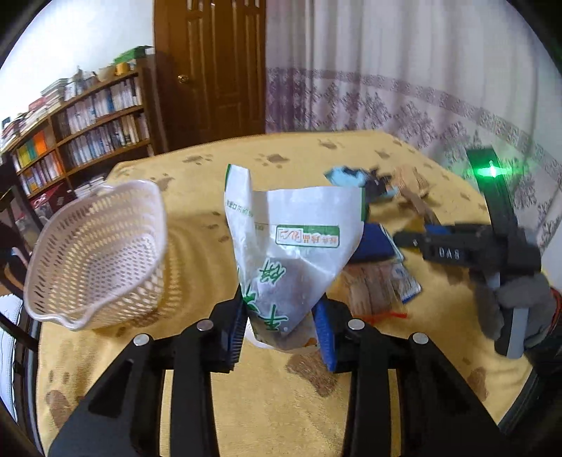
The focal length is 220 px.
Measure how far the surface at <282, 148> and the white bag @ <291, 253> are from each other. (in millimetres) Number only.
401
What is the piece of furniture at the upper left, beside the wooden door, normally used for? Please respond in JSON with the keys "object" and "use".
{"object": "bookshelf", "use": "storing and displaying books"}
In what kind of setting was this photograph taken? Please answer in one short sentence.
The photograph was taken indoors, in a furnished room.
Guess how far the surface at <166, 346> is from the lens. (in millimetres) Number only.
67
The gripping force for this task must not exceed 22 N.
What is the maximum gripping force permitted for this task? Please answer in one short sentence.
The maximum permitted gripping force is 22 N.
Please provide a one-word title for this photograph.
Robotics
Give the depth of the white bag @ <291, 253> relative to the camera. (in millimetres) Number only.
98
